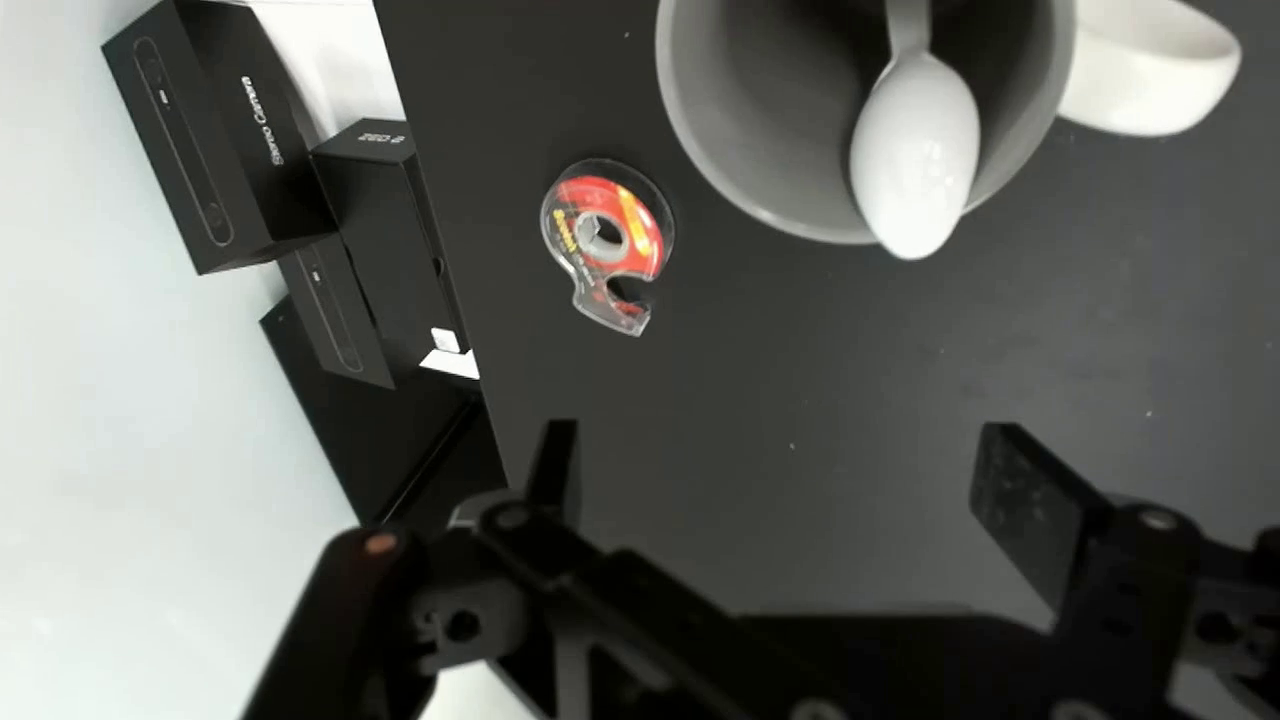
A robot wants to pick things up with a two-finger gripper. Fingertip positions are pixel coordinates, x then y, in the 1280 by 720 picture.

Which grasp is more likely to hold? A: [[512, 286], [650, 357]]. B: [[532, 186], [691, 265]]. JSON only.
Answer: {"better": "B", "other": "misses"}

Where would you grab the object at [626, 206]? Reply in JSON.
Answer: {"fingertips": [[530, 206], [683, 279]]}

